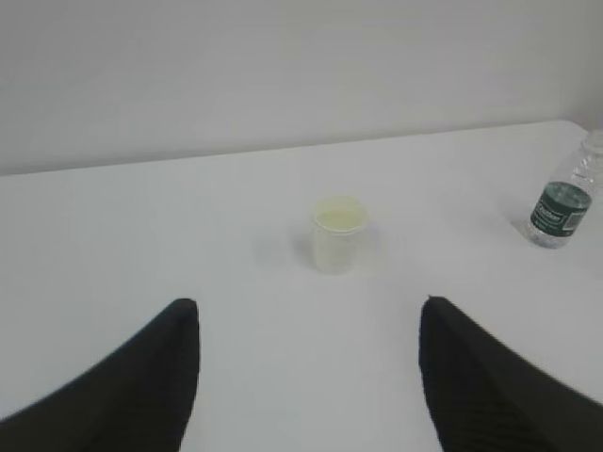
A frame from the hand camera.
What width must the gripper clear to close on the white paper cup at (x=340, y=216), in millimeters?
58 mm or so.
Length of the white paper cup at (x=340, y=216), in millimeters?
Maybe 100 mm.
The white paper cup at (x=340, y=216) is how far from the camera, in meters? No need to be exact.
The depth is 0.56 m.
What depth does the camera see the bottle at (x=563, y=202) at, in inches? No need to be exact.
That's 24 in.
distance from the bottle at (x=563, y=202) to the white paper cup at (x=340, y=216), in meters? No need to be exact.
Somewhere around 0.30 m.
